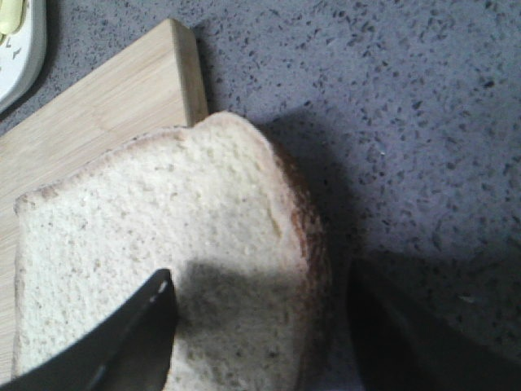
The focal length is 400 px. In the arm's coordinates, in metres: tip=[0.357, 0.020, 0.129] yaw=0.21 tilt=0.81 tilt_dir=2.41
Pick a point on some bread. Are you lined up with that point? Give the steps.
Bread: pixel (203, 203)
Spot straight below the gripper: (268, 296)
Error right in the picture ≈ -0.020 m
Error up in the picture ≈ 0.030 m
Picture right, in the arm's axes = (cos(yaw), sin(yaw)) = (cos(0.21), sin(0.21)) = (0.978, 0.208)
Picture up, in the arm's axes = (-sin(yaw), cos(yaw)) = (-0.208, 0.978)
Move = error right * picture right + error up * picture up = -0.020 * (0.978, 0.208) + 0.030 * (-0.208, 0.978) = (-0.026, 0.025) m
New position = tip + move = (0.357, 0.020) + (-0.026, 0.025) = (0.331, 0.045) m
Length of the move = sqrt((-0.026)^2 + 0.025^2) = 0.036 m
Lined up (within 0.02 m)? 0.036 >= 0.02, so no
